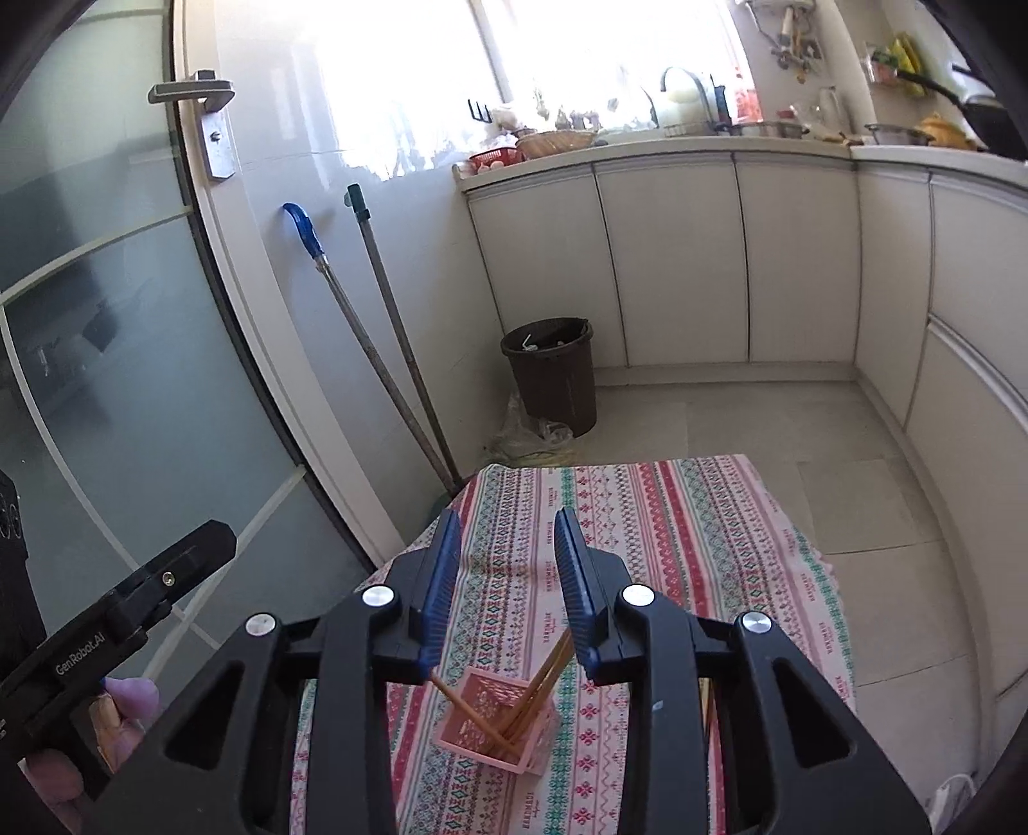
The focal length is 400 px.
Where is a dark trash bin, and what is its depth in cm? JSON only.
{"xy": [547, 352], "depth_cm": 97.3}
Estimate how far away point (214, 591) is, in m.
0.31
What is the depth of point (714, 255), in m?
0.93
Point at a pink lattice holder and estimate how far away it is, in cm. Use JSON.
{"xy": [487, 691], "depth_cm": 29.7}
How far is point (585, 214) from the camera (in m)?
0.99
